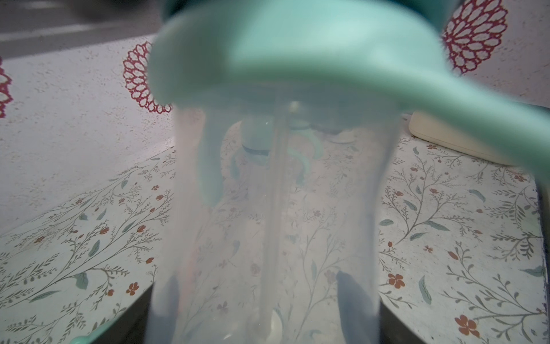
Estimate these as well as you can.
Question: The spot at pixel (46, 234) is it farther from camera than the spot at pixel (123, 126)?
Answer: no

Question: The spot at pixel (141, 269) is it farther from camera than the spot at pixel (462, 36)?
Answer: no

Question: The spot at pixel (452, 57) is it farther from camera than the spot at pixel (116, 250)?
Answer: yes

Question: Give me the depth of the spot at pixel (441, 184). Reply in plain English.
Answer: Along the camera's viewing axis, the spot at pixel (441, 184) is 34.0 centimeters out.

Question: Please estimate how far the spot at pixel (123, 126) lies from the spot at pixel (141, 269). Reply in plain English.
Answer: The spot at pixel (123, 126) and the spot at pixel (141, 269) sit about 37.4 centimeters from each other.

Question: If I drew a straight line from the spot at pixel (46, 234) to the spot at pixel (452, 57), how long would it be? Reply in plain English.
Answer: Measured point to point, the spot at pixel (46, 234) and the spot at pixel (452, 57) are 94.7 centimeters apart.

